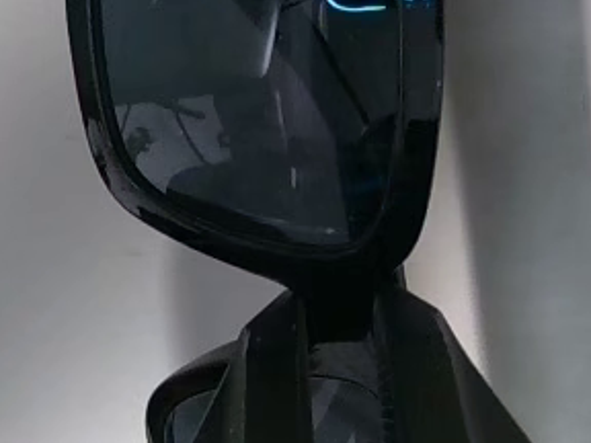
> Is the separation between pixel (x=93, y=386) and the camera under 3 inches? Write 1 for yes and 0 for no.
0
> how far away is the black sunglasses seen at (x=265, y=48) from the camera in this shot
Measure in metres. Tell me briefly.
The distance from the camera to the black sunglasses seen at (x=265, y=48) is 0.117 metres.
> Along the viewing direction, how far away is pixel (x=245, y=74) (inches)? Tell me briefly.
Looking through the camera, pixel (x=245, y=74) is about 4.7 inches away.
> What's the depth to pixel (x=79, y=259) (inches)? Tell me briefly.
Along the camera's viewing axis, pixel (x=79, y=259) is 6.4 inches out.
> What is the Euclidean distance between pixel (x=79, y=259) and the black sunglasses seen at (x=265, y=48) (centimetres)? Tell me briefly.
The real-world distance between pixel (x=79, y=259) and the black sunglasses seen at (x=265, y=48) is approximately 6.9 centimetres.
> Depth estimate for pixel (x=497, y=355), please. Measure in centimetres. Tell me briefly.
Pixel (x=497, y=355) appears at a camera distance of 18.7 centimetres.
